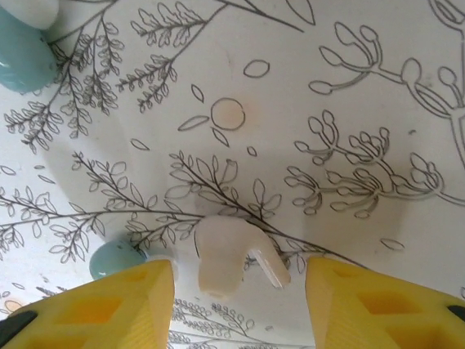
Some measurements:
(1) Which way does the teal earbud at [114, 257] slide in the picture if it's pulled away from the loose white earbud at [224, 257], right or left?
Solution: left
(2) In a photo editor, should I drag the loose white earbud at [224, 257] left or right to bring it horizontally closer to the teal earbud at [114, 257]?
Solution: left
